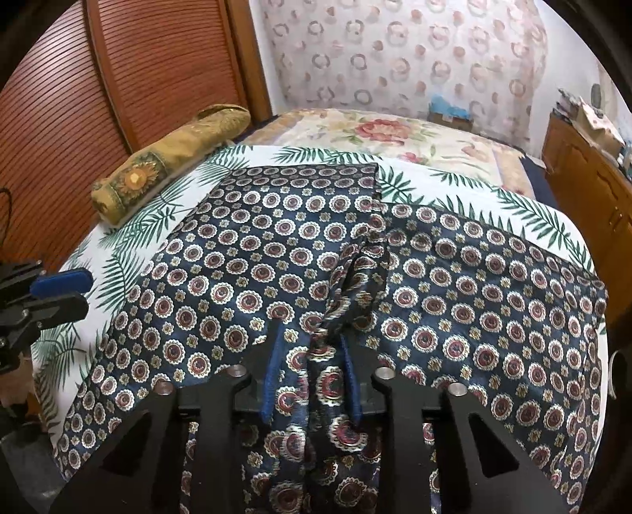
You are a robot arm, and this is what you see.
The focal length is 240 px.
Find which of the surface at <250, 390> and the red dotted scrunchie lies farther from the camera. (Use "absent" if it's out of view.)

absent

In this photo, does the dark navy garment seen at <245, 253> lie less than 0.3 m from the point the shot was taken from? (Y/N)
(Use "absent" if it's out of view.)

Y

